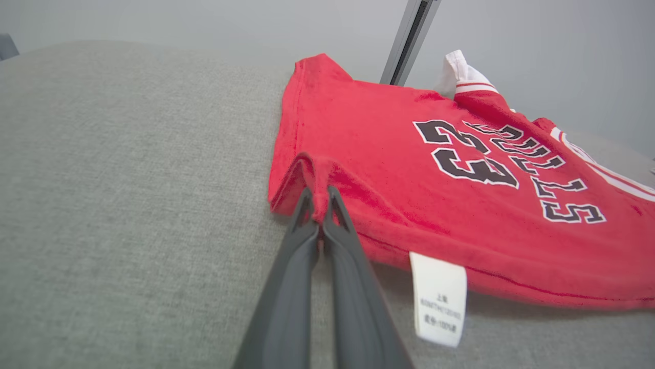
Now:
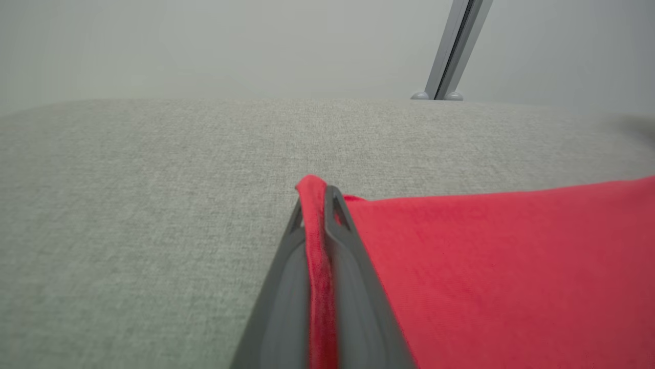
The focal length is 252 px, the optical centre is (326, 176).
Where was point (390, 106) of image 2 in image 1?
hidden
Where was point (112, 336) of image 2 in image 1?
[179, 110]
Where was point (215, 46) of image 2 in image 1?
[219, 27]
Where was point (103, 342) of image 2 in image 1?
[175, 111]
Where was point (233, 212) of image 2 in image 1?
[230, 90]
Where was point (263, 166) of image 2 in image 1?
[247, 80]
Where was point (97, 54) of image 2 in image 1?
[123, 17]
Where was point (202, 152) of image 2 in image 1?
[215, 71]
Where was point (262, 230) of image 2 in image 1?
[243, 96]
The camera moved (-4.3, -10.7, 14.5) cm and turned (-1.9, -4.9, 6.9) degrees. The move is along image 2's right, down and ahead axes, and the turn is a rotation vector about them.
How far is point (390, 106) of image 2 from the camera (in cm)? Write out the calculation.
Match in image 1: hidden, so can't triangulate
Depth by eye: about 22.7 cm
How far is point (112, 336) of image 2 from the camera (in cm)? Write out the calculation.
Match in image 1: (179, 110)
Lens distortion: too large to triangulate
Depth by eye: about 8.2 cm
